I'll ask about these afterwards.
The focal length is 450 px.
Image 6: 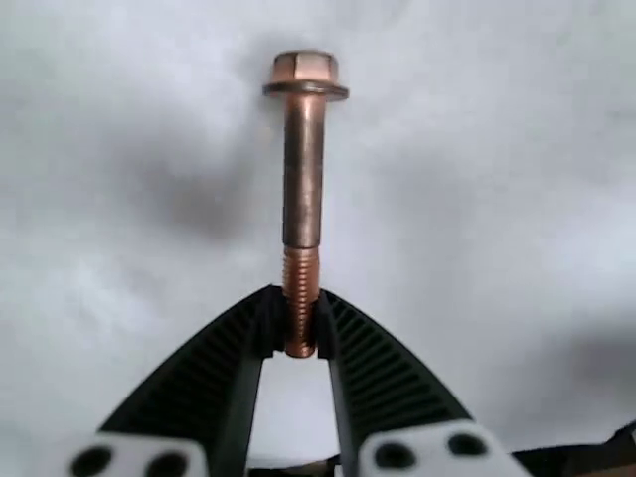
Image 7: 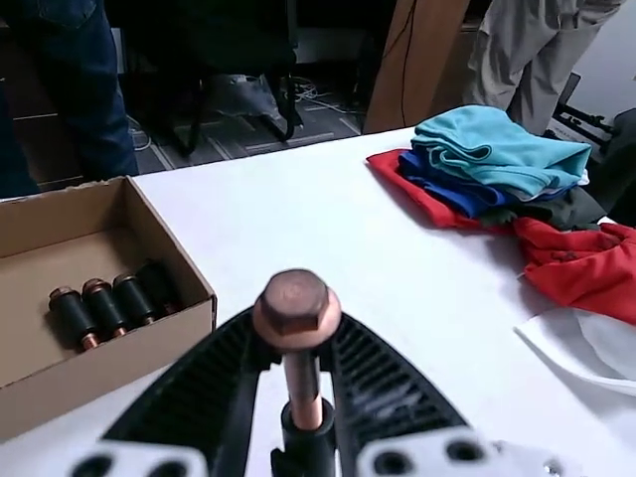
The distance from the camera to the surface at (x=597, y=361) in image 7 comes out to 368 mm.
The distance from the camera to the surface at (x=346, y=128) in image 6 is 124 mm.
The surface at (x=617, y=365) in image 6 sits 191 mm from the camera.
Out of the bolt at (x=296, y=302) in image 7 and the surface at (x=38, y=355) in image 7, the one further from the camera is the surface at (x=38, y=355) in image 7.
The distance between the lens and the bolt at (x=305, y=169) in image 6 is 110 mm.
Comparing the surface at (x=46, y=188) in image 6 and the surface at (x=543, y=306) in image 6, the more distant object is the surface at (x=543, y=306) in image 6.
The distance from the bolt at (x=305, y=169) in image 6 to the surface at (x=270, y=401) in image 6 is 138 mm.
